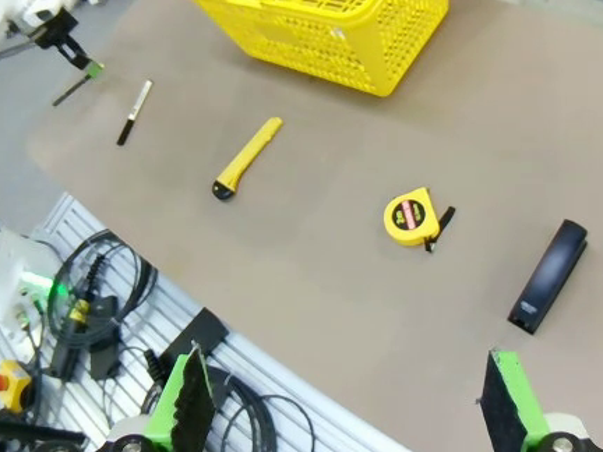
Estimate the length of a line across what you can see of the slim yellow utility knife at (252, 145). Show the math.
True span ~ 14.0 cm
Endpoints: (218, 197), (272, 117)
Span in pixels = sqrt((272 - 218)**2 + (197 - 117)**2) = 97 px
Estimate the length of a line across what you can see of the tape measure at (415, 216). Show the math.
True span ~ 6.8 cm
Endpoints: (390, 202), (440, 231)
Span in pixels = sqrt((440 - 390)**2 + (231 - 202)**2) = 58 px
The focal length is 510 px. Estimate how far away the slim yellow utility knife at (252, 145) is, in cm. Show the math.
Distance = focal length * true span / span in pixels = 510 * 14.0 / 97 = 73.6 cm
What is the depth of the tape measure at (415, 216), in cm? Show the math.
Distance = focal length * true span / span in pixels = 510 * 6.8 / 58 = 59.8 cm
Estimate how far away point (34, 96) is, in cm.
264.9
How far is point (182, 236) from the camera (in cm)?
76.4
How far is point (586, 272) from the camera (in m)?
0.48
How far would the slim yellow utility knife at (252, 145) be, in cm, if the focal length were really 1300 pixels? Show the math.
Distance = focal length * true span / span in pixels = 1300 * 14.0 / 97 = 187.6 cm
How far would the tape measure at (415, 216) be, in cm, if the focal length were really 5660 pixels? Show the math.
Distance = focal length * true span / span in pixels = 5660 * 6.8 / 58 = 663.6 cm
